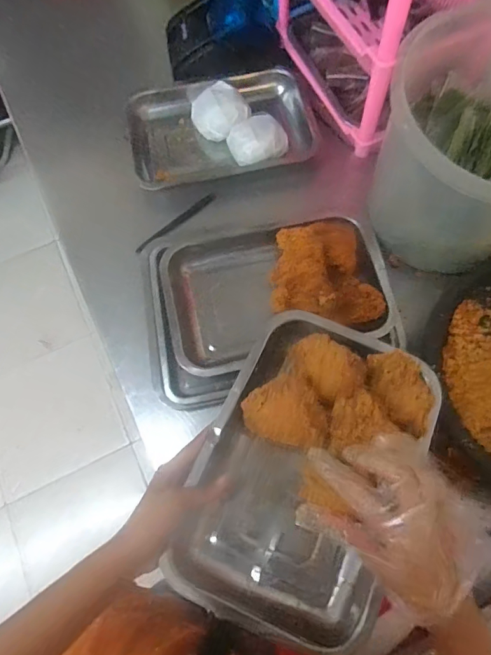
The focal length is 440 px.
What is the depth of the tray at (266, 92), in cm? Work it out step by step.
Edge pixels: (130, 144), (312, 111)
True size ≈ 31.1 cm
Size in pixels = sqrt((312 - 130)^2 + (144 - 111)^2) = 185 px
Distance from the camera = focal length * true size / size in pixels = 440 * 31.1 / 185 = 74.0 cm
